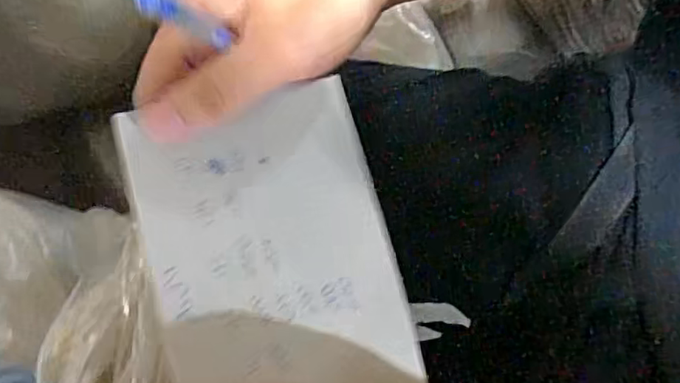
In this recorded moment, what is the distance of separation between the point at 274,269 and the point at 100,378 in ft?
0.27

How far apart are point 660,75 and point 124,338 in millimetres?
321

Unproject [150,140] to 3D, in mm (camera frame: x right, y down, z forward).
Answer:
(-76, -20, 234)

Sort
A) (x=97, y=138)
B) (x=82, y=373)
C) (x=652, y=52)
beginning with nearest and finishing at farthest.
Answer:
(x=82, y=373)
(x=652, y=52)
(x=97, y=138)

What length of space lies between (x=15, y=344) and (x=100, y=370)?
0.166 ft

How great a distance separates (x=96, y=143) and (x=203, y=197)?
12.82 inches

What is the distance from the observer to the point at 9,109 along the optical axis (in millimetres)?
481

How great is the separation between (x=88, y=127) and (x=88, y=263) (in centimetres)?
22.8

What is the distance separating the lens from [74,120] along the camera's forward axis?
49.8 centimetres

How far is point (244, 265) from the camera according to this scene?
0.24 metres

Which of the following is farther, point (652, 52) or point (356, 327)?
point (652, 52)

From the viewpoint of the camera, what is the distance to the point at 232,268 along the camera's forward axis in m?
0.24

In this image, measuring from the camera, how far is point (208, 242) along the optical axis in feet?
0.77

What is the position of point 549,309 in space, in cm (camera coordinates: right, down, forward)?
(12.8, 7.3, 38.0)

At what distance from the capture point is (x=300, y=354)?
0.781ft

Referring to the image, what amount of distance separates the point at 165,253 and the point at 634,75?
289 mm

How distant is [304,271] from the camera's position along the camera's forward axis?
245mm

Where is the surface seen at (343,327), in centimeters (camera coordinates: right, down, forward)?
(0.1, 5.6, 24.5)

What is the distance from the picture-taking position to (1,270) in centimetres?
27.1

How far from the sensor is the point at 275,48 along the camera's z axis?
23.1cm

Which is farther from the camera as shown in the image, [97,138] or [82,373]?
[97,138]

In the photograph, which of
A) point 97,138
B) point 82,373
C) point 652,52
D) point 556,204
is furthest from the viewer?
point 97,138
